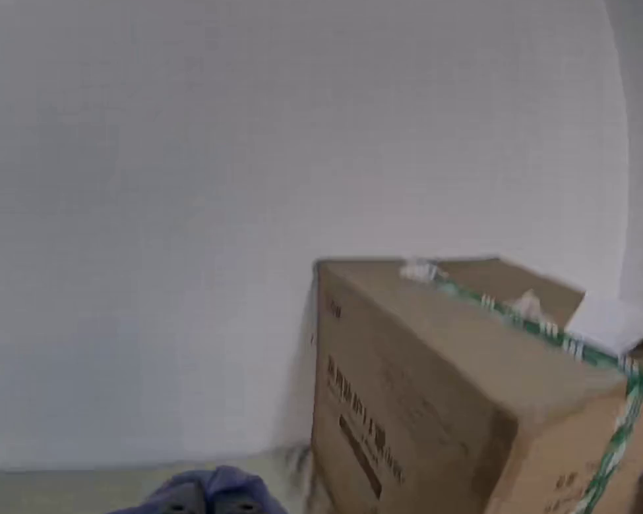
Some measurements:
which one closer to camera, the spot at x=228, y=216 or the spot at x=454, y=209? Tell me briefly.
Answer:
It's the spot at x=228, y=216.
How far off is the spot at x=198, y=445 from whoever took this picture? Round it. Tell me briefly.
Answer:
The camera is 84 centimeters from the spot at x=198, y=445.
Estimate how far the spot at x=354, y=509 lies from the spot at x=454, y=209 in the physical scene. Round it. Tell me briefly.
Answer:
Close to 75 centimeters.
